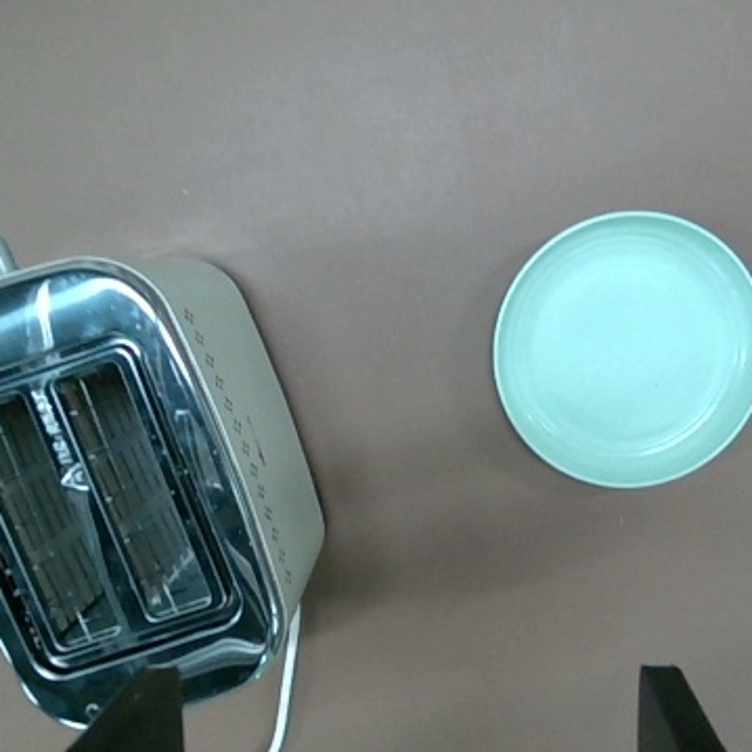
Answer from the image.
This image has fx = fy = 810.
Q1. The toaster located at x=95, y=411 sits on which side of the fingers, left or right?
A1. Left.

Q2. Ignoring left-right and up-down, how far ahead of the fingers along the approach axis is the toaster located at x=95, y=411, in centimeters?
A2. 27.0 cm.

